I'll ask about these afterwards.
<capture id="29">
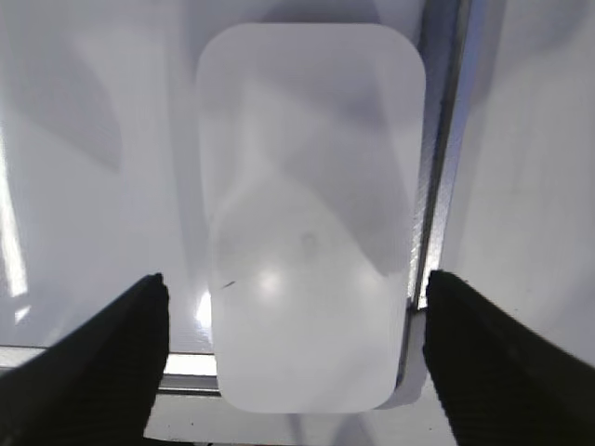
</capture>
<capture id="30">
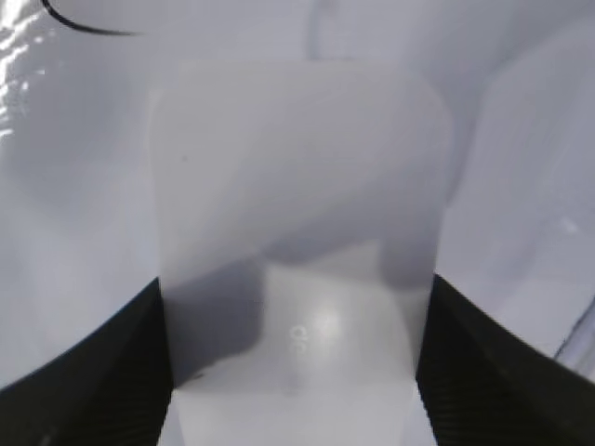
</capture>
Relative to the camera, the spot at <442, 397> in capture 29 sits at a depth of 11 cm.
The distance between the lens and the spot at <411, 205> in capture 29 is 13 cm.
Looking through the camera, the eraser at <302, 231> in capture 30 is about 10 cm away.
